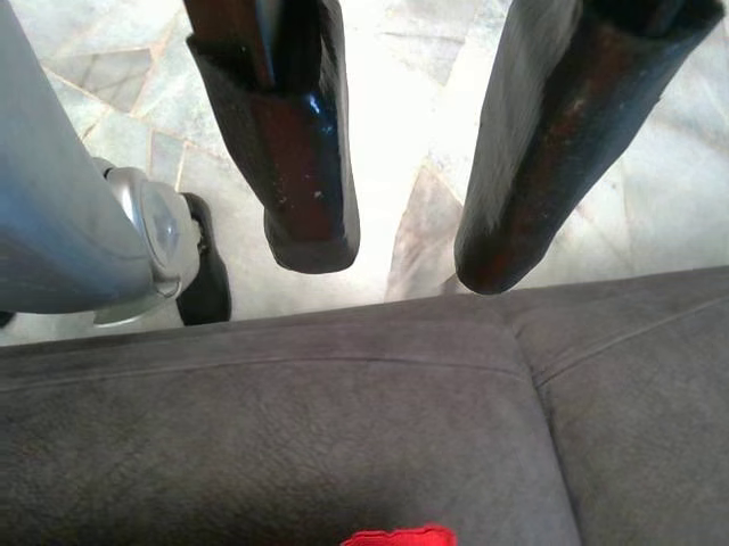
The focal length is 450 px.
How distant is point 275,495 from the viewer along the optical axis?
212mm

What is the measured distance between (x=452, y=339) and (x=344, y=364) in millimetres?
72

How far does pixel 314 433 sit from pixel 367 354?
2.23 inches

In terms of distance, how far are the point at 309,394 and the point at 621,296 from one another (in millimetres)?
241

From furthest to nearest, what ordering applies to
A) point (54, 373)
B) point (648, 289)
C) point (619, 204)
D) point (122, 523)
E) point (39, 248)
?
point (619, 204) > point (648, 289) > point (54, 373) > point (122, 523) > point (39, 248)

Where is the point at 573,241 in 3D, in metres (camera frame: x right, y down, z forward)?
(0.335, -0.062, 0.734)

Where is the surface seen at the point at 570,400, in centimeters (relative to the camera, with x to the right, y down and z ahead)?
(12.1, 7.4, 27.1)

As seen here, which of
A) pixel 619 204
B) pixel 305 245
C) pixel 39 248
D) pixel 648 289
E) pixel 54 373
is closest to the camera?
pixel 305 245

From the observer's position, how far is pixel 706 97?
805 mm

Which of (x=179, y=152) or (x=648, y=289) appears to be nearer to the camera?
(x=648, y=289)

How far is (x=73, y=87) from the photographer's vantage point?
597mm

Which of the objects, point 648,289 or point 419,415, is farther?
point 648,289

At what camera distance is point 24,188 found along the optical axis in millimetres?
144

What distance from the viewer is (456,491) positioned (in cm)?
23.1

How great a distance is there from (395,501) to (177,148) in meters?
0.56

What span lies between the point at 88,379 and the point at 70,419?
0.02 metres

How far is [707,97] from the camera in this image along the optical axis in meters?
0.81

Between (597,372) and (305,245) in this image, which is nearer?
(305,245)

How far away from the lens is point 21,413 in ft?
0.70

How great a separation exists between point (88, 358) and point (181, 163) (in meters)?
0.43

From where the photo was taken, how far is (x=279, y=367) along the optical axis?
0.823 ft

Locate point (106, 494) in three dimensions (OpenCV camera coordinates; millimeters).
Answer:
(-118, 97, 200)

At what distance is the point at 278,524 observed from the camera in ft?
0.67
